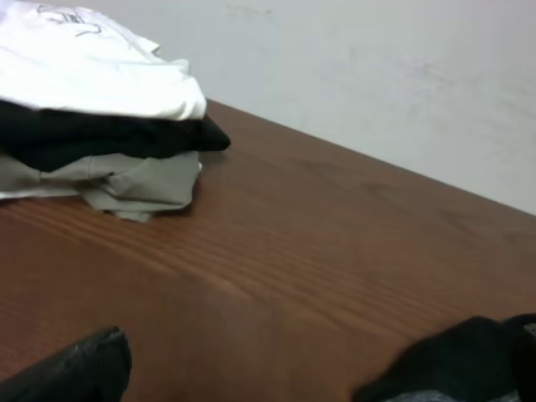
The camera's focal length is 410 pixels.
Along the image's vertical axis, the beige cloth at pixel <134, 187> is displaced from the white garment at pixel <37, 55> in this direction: down.
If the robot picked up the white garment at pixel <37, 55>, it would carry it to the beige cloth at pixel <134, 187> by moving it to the right in the frame.
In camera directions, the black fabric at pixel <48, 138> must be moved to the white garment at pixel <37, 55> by 0.017 m to the left, 0.062 m up and 0.012 m forward.
